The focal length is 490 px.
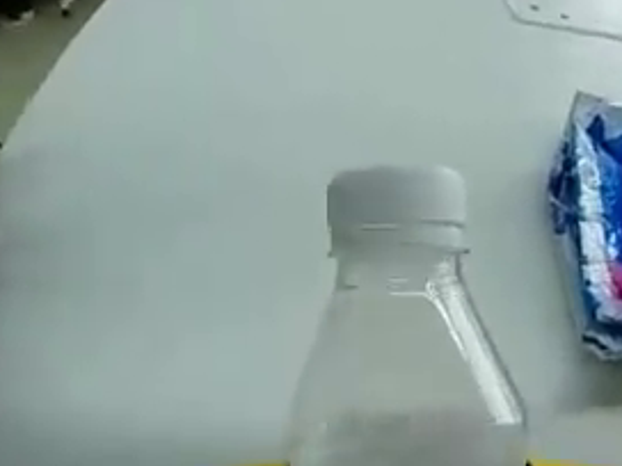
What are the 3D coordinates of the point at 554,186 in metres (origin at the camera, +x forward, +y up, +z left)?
(0.246, 0.028, -0.136)

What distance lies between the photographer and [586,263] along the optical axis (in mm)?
200

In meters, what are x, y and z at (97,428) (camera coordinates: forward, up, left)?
(0.191, -0.085, 0.101)

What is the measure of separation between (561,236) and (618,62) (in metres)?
0.264

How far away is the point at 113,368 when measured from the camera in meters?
0.210

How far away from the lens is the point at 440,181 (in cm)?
8.9

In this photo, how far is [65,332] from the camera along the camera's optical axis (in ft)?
0.731

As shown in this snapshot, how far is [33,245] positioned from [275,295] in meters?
0.159

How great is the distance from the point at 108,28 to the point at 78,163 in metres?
0.211

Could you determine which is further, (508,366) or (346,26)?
(346,26)

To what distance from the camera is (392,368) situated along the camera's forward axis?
0.280ft

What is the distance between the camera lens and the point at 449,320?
0.292ft

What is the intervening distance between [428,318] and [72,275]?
221 mm

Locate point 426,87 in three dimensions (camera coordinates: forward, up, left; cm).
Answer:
(33.3, 10.6, -8.1)

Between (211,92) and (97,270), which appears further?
(211,92)

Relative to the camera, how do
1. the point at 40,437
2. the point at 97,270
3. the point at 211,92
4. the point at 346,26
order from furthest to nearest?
the point at 346,26 → the point at 211,92 → the point at 97,270 → the point at 40,437

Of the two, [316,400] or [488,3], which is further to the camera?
[488,3]

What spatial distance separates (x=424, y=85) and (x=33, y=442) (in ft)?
1.092

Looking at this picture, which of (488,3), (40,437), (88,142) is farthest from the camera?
(488,3)

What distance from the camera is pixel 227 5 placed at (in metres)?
0.439

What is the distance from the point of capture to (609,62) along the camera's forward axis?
368mm

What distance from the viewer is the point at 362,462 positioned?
0.081 metres

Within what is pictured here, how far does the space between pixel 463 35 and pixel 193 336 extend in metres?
0.336
